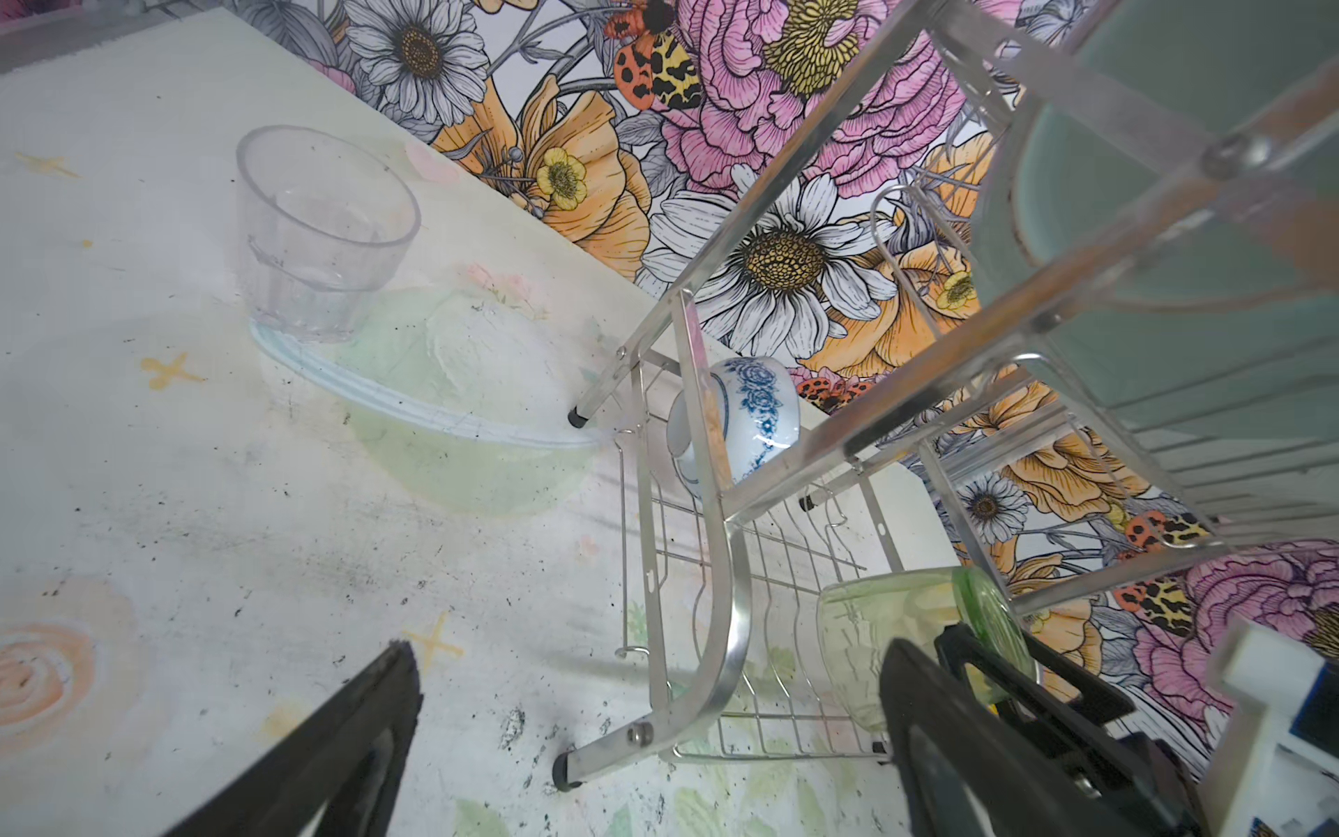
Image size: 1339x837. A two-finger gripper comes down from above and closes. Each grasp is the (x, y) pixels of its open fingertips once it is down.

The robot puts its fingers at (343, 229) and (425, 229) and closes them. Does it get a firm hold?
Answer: Yes

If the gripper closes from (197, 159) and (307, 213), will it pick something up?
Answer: Yes

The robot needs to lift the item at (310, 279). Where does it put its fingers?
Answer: [[206, 220], [400, 299]]

